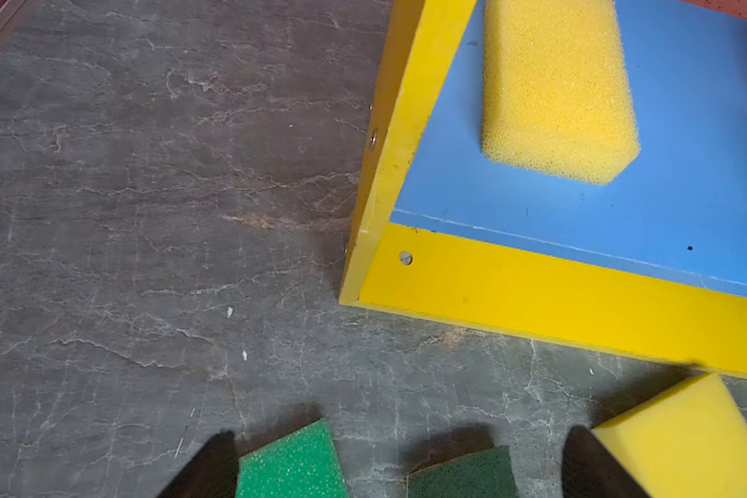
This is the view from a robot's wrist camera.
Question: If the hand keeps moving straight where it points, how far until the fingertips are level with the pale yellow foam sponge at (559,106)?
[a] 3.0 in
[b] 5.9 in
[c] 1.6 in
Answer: b

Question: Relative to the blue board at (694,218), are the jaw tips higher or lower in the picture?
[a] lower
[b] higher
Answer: a

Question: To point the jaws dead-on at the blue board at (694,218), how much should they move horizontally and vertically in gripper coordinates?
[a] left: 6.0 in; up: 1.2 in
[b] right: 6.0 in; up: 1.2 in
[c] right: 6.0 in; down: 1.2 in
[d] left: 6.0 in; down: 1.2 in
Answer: c

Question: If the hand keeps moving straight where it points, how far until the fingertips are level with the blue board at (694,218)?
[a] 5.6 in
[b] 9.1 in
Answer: a

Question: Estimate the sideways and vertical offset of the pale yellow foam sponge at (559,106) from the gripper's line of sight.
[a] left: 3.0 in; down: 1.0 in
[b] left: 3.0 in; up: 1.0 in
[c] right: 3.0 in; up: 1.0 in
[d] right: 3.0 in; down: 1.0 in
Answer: c

